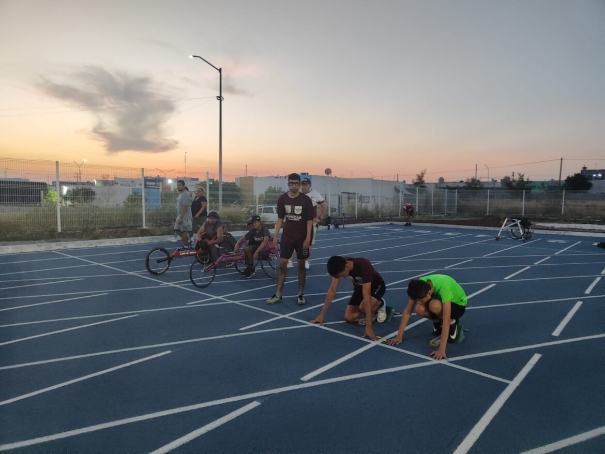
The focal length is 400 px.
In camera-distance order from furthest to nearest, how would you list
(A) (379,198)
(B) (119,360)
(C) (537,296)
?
(A) (379,198)
(C) (537,296)
(B) (119,360)

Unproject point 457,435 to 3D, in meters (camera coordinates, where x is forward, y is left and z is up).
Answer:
(3.02, -1.17, -1.58)

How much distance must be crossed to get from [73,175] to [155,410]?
1284cm

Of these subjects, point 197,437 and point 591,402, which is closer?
point 197,437

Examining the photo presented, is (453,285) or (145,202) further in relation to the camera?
(145,202)

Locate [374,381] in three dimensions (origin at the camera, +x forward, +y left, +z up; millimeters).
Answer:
(3834, -688, -1488)

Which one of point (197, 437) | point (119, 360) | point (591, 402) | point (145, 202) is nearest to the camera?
point (197, 437)

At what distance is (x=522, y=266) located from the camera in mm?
10312

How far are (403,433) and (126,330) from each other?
3.72m

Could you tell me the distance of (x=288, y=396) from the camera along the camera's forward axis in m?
3.54

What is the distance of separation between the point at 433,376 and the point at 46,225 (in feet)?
46.0

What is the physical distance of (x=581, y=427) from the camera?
3133 mm

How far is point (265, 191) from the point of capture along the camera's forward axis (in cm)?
2062

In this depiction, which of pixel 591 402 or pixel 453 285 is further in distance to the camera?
pixel 453 285

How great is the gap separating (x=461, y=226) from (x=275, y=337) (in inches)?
784

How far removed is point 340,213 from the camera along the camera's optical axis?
26.6 m

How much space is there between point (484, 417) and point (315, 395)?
1399 millimetres

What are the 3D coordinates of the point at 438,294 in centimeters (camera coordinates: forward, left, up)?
(441, -150, -75)

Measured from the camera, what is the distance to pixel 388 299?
6855mm

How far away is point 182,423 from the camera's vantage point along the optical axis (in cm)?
312

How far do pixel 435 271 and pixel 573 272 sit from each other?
10.8 feet

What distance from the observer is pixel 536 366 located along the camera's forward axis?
13.8ft

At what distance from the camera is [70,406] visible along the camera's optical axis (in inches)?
131
